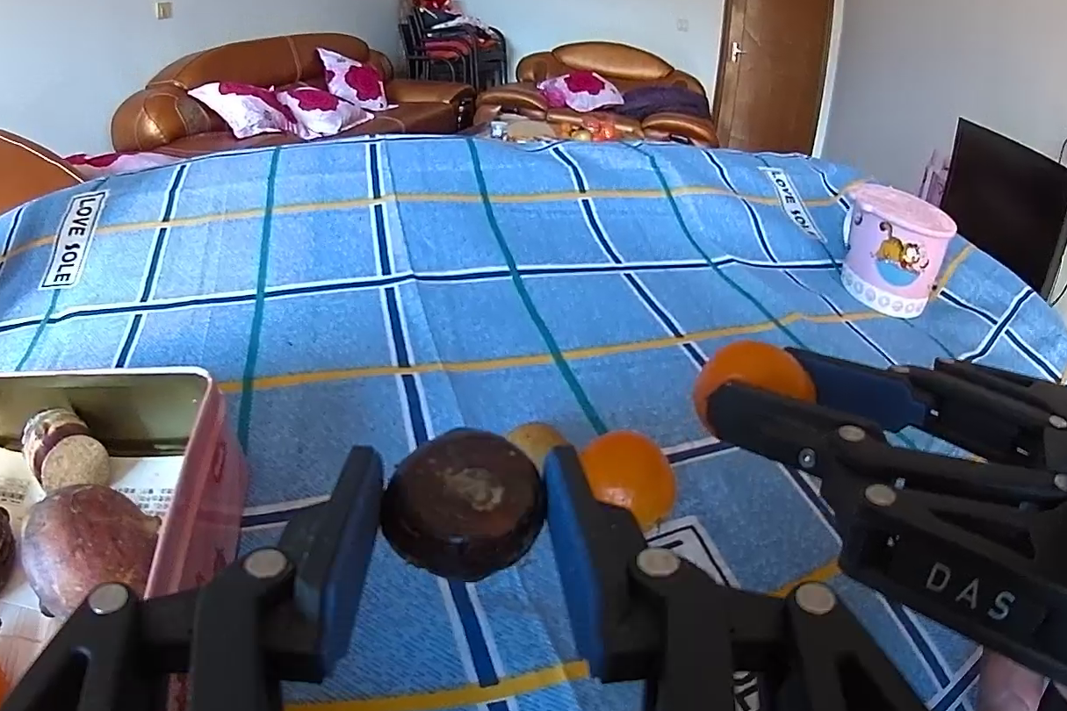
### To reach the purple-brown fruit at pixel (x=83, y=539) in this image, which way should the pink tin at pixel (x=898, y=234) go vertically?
down

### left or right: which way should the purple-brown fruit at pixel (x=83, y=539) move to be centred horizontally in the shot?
right

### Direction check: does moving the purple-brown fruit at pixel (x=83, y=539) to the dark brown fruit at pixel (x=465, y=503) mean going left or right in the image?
right

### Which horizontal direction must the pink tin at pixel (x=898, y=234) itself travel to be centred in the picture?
left

